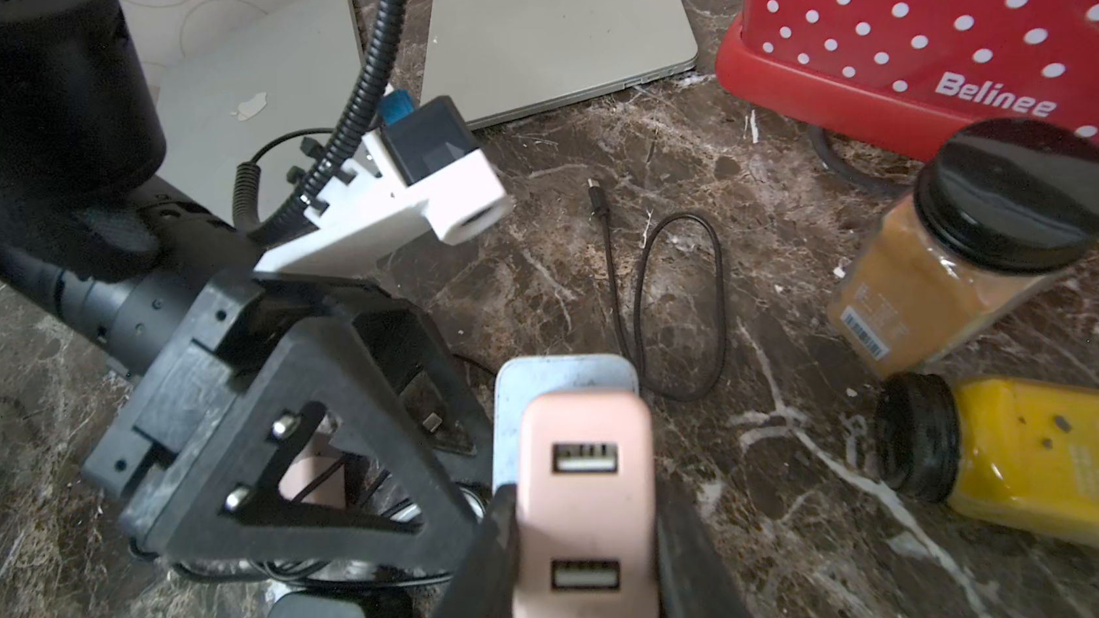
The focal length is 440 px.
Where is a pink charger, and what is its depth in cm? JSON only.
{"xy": [584, 596], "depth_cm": 7.6}
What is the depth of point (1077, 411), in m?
0.145
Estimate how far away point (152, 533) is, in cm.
11.2
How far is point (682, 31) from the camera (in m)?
0.316
